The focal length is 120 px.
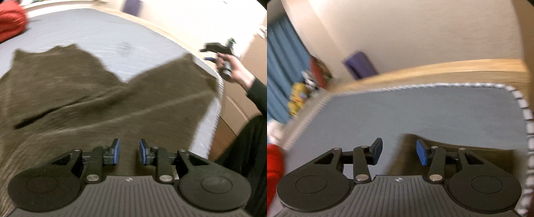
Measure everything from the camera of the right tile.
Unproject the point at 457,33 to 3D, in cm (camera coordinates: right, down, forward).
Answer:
(30.7, -42.1, 51.0)

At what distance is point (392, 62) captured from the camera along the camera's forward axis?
0.901m

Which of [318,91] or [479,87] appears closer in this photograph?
[479,87]

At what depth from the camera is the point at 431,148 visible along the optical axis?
0.100m

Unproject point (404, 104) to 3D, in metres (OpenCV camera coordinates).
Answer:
(0.016, -0.026, 0.396)

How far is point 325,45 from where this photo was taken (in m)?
1.056

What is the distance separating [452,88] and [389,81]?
26.3cm

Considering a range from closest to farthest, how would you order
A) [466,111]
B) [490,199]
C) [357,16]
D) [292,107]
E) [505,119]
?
[490,199] → [505,119] → [466,111] → [357,16] → [292,107]

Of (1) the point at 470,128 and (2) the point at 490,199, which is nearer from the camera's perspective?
(2) the point at 490,199

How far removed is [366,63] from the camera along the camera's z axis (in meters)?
1.035

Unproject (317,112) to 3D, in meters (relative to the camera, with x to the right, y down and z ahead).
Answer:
(-0.850, -0.010, 1.100)

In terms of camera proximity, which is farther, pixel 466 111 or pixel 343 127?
pixel 343 127

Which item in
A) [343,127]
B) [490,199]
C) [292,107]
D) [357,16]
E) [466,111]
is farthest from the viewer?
[292,107]

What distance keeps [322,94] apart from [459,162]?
1.371 metres

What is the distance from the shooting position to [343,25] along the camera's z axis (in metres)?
0.821

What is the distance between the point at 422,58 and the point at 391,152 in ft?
2.190

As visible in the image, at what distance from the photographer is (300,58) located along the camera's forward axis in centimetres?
130.8

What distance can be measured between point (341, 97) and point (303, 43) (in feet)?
2.634

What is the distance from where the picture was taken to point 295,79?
1.302 metres

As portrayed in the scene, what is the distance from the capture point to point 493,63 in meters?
0.245

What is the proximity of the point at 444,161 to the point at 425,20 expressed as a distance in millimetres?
727

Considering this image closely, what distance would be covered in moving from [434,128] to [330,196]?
250 millimetres

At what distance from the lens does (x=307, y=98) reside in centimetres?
112.6
